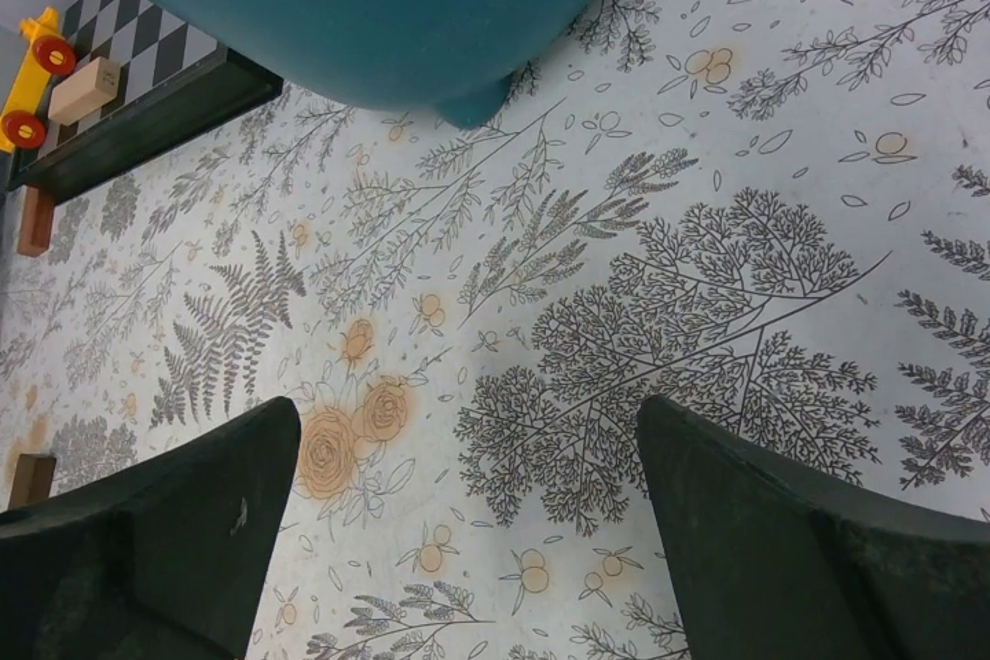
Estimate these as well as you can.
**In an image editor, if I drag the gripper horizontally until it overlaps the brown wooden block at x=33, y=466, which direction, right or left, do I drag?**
left

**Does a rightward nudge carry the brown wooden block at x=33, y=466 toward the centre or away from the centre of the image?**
toward the centre

